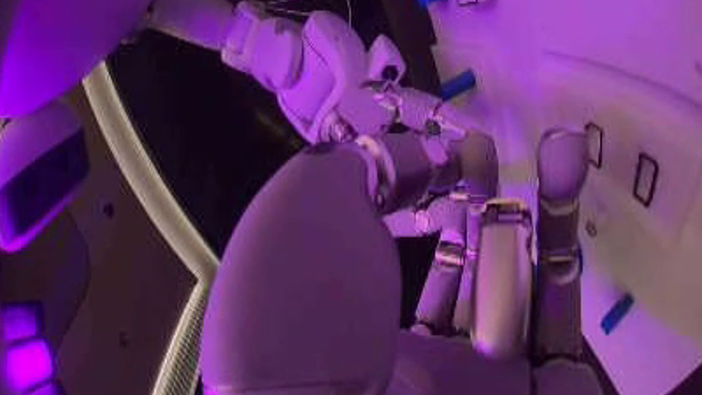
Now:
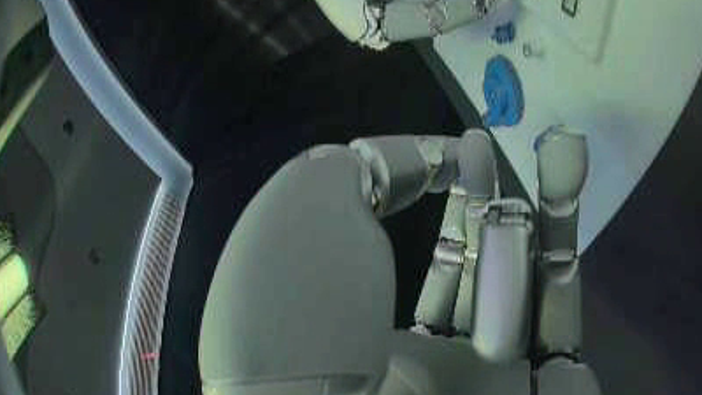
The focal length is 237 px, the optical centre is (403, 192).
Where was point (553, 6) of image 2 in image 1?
[622, 190]
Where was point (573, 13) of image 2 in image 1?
[646, 202]
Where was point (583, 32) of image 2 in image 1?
[658, 224]
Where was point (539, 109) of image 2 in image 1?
[600, 279]
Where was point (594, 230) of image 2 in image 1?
out of view
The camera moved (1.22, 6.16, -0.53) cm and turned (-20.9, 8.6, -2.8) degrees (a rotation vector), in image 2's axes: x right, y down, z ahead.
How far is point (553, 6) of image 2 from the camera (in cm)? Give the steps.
Match in image 1: (622, 190)
Lens distortion: too large to triangulate
Estimated depth ≈ 11.5 cm
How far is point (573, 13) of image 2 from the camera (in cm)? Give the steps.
Match in image 1: (646, 202)
Lens distortion: too large to triangulate
Estimated depth ≈ 10.2 cm
